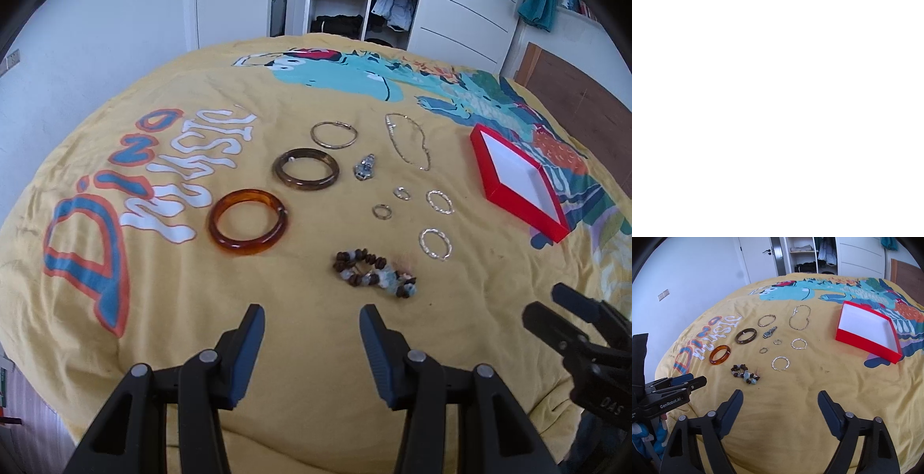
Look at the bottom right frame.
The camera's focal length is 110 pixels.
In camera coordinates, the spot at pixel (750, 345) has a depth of 0.31 metres.
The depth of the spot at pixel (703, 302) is 1.25 metres.
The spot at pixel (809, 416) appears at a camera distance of 0.17 metres.
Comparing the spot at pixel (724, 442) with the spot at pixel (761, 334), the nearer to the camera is the spot at pixel (724, 442).
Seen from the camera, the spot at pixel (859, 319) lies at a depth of 0.30 metres.
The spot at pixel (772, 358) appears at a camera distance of 0.27 metres.
